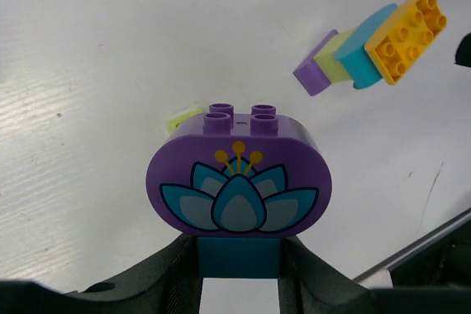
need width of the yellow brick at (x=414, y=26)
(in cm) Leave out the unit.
3.5
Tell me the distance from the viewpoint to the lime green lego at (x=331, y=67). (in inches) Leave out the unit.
11.5
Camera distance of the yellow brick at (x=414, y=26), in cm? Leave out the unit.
22.2
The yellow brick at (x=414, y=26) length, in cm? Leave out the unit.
6.3
